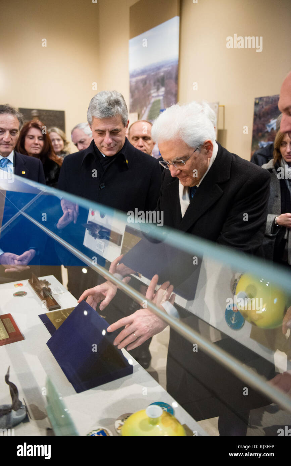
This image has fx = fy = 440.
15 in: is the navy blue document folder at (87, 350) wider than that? Nope.
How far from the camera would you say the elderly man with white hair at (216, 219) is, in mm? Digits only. 1546
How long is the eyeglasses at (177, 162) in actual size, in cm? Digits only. 14.6
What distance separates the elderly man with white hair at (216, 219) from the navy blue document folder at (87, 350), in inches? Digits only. 25.4
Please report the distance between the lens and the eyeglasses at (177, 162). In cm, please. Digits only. 152.9
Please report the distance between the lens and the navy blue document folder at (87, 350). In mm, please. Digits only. 1199
